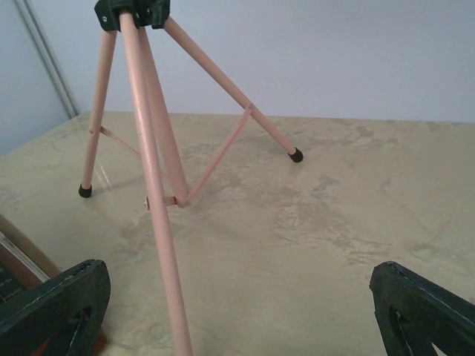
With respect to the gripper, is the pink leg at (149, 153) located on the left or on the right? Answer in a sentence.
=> To grasp the pink leg at (149, 153), the jaws have to slide left.
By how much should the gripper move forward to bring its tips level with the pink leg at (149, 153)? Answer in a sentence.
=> Along the gripper's pointing direction, the pink leg at (149, 153) lies ahead of the fingertips by 13.7cm.
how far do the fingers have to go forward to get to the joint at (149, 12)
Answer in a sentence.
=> To be level with the joint at (149, 12), the gripper must still advance 20.9cm.
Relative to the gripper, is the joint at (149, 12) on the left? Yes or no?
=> yes
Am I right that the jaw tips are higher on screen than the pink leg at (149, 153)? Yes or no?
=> No.
